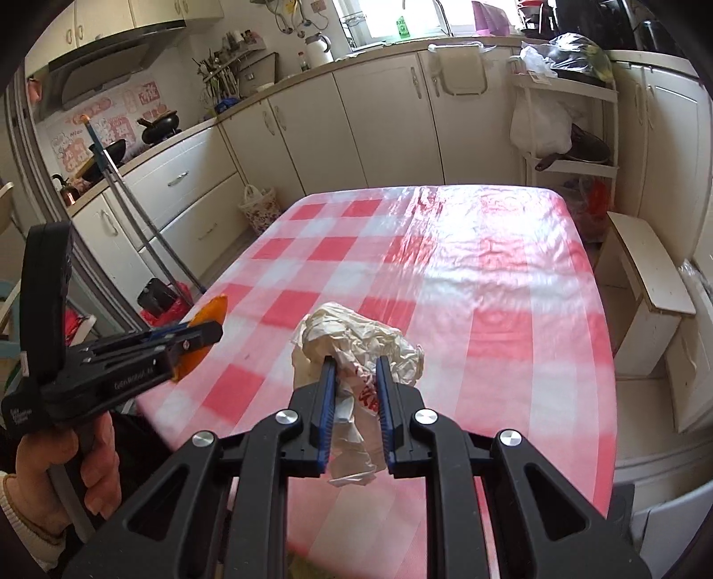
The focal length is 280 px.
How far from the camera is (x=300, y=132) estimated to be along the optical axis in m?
1.110

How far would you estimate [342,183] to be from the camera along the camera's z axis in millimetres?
1267

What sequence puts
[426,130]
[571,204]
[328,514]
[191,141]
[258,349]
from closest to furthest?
[328,514] → [258,349] → [571,204] → [426,130] → [191,141]

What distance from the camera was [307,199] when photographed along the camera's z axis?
525 millimetres

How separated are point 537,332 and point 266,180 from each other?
4.984 ft

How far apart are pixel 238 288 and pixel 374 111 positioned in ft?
3.275

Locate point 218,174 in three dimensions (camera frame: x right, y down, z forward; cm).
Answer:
(-75.7, -68.3, 124.9)

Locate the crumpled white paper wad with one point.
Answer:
(357, 342)

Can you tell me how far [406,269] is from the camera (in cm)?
28.9

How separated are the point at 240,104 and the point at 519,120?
1278 mm

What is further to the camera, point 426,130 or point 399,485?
point 426,130

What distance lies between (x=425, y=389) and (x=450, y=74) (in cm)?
97.8

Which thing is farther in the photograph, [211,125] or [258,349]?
[211,125]

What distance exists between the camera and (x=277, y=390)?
21.8 cm

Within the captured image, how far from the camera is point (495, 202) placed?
0.339 meters

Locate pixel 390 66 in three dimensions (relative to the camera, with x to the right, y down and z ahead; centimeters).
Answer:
(13.2, -90.6, 77.5)

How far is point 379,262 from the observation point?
0.311 m

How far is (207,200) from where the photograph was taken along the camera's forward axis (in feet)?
3.969
